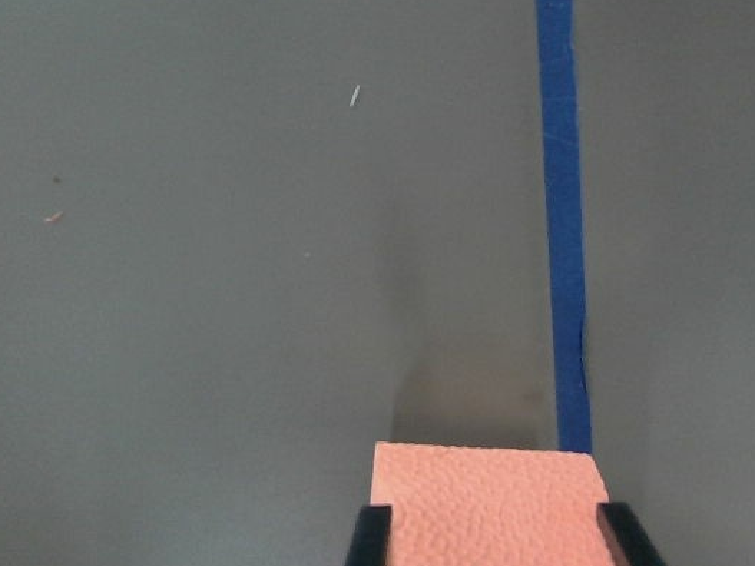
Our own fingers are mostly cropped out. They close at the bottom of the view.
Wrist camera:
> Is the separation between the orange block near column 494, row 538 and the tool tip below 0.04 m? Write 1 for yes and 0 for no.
1
